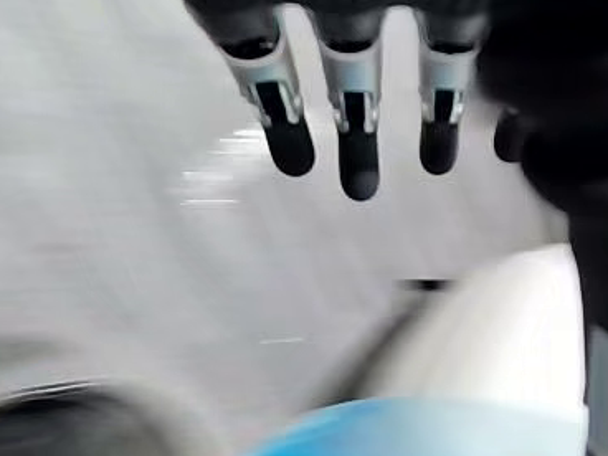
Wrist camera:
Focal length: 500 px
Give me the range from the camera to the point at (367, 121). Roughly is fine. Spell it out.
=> fifteen centimetres
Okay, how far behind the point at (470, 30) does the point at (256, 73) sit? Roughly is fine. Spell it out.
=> four centimetres
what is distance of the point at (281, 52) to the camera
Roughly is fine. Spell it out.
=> thirteen centimetres
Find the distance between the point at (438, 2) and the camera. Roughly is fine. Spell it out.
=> seven centimetres
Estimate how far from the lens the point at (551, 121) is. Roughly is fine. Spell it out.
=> six centimetres
